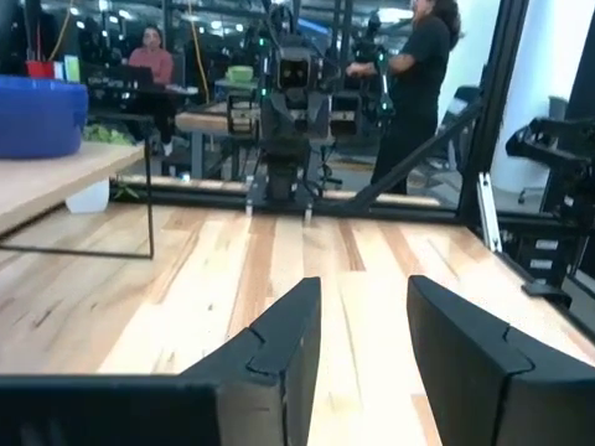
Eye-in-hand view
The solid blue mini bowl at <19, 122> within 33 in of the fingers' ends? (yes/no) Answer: Yes
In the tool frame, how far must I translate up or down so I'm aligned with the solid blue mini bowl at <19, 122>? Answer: Up: 1.0 in
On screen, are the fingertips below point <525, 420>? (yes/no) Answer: No
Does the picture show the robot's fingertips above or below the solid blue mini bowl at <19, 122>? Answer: Below
